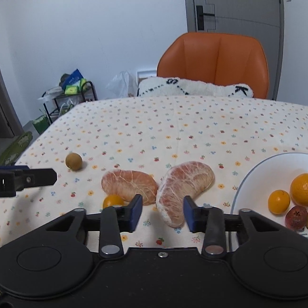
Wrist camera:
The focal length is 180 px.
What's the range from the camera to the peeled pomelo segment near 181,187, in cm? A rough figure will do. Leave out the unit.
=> 19
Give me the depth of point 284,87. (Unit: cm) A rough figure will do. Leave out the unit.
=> 119
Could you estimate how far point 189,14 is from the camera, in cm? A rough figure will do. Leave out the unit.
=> 112
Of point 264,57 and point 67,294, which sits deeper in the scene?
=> point 264,57
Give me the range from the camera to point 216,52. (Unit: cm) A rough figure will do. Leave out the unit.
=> 62
